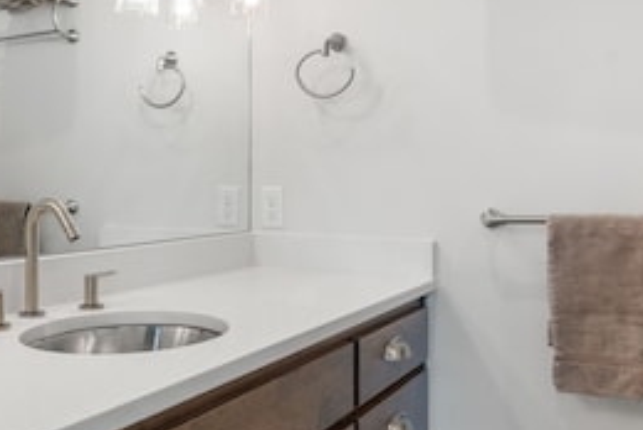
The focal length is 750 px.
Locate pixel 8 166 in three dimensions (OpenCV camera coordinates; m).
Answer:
(-0.64, -0.10, 1.45)

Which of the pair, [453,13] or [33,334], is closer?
[33,334]

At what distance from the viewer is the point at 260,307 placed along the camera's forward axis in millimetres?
1524

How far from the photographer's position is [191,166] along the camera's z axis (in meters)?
2.04

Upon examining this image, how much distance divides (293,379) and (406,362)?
59 centimetres

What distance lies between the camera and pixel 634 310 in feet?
5.69

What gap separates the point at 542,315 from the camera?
1.89 m

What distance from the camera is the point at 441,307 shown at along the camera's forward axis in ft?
6.52

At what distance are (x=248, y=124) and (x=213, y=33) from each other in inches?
11.2

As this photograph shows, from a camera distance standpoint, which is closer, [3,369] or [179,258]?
[3,369]

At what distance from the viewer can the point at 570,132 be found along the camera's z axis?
6.07ft

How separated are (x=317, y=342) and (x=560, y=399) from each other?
785mm

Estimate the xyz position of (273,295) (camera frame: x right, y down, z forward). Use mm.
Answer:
(-115, 176, 1680)

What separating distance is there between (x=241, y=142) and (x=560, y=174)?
0.85 metres

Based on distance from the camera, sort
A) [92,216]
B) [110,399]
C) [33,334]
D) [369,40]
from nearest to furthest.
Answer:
[110,399] < [33,334] < [92,216] < [369,40]

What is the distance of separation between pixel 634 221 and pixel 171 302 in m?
1.01

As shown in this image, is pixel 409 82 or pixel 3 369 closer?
pixel 3 369

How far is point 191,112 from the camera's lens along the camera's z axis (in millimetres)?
2034

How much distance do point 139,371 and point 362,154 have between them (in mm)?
1178

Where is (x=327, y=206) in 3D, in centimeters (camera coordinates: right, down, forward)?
(1, -3, 211)

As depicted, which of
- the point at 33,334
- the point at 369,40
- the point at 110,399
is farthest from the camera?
the point at 369,40

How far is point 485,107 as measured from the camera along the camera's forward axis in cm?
192

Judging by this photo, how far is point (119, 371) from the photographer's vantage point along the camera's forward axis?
0.99 metres
